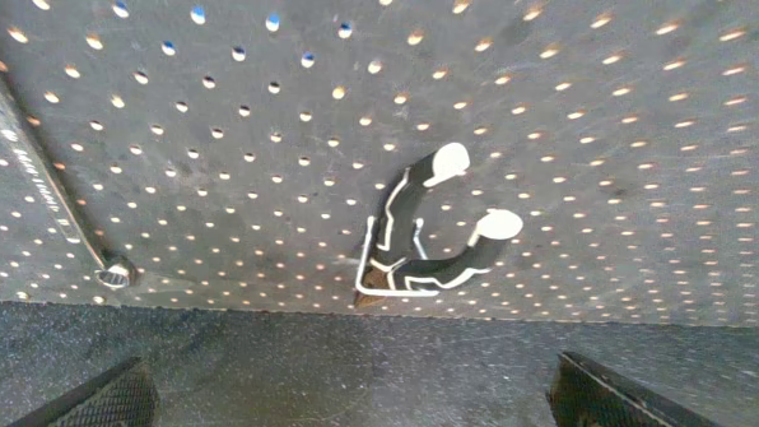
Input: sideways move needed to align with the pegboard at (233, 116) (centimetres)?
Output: 5.4 cm to the left
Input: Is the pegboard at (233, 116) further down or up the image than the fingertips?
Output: up
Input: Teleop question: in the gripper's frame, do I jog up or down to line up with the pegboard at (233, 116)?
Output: up
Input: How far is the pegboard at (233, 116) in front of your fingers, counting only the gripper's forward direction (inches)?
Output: 4.2 in
